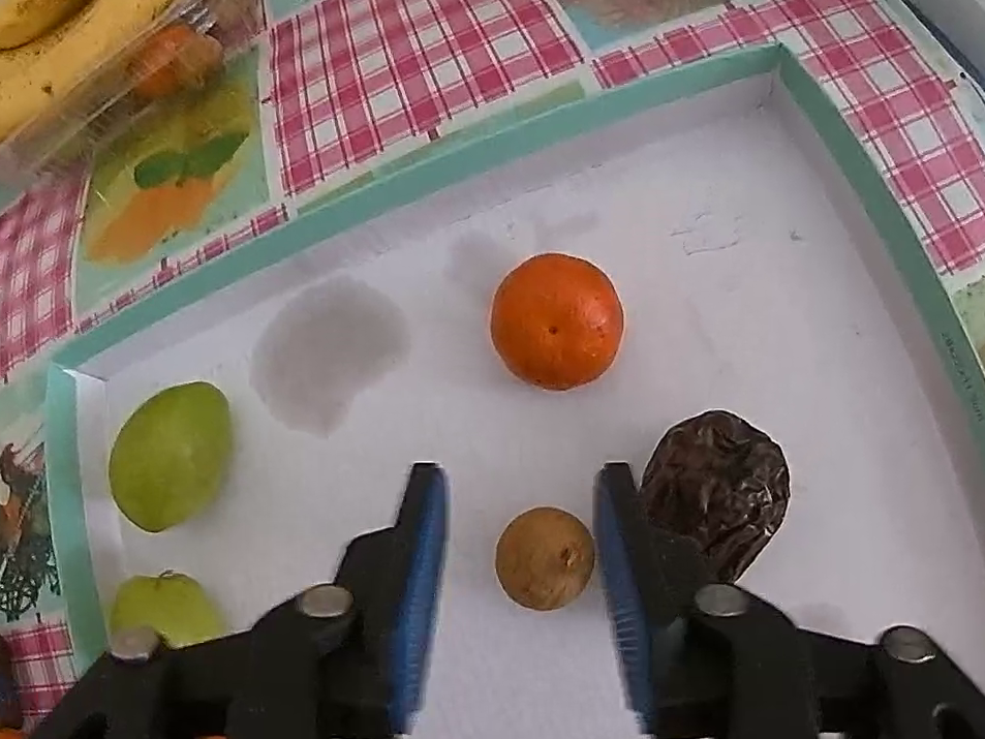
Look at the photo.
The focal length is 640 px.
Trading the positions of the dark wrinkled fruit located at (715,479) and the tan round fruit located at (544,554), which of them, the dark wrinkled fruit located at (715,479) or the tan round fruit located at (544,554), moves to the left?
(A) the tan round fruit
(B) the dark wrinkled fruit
(B)
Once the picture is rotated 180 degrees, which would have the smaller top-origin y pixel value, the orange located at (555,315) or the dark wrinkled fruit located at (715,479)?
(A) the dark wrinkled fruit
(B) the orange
(A)
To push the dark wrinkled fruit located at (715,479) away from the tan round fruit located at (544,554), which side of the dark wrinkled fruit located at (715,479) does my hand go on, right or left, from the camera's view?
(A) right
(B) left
(B)
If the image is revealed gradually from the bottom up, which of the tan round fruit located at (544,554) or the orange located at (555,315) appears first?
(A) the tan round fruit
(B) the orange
(A)
